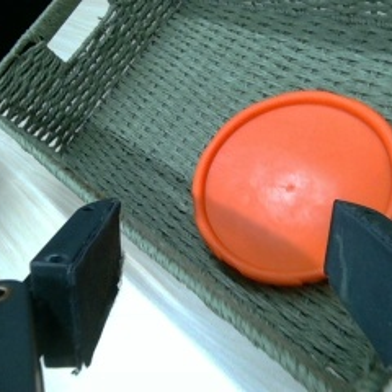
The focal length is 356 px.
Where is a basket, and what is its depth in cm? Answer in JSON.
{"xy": [88, 98], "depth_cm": 41.2}
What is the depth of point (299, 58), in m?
0.32
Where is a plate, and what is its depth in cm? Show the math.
Location: (299, 185)
Edges: (213, 251), (378, 115)
Span in pixels = √((378 - 213)² + (251 - 115)²) = 214 px
True span ≈ 14.8 cm
Distance = focal length · true span / span in pixels = 356 · 14.8 / 214 = 24.6 cm
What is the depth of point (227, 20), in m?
0.38
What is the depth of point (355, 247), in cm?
8.7
